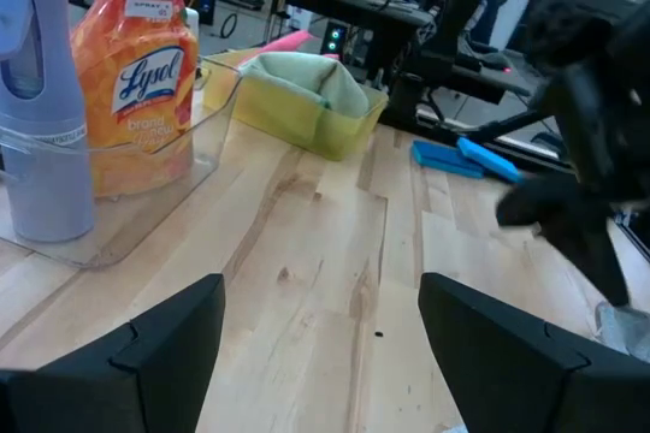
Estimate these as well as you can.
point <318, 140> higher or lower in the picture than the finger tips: higher
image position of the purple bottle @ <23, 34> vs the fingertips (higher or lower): higher
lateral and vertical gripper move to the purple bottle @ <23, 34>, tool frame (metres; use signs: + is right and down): [-0.152, -0.078]
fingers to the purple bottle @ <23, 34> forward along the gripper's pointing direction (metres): 0.129
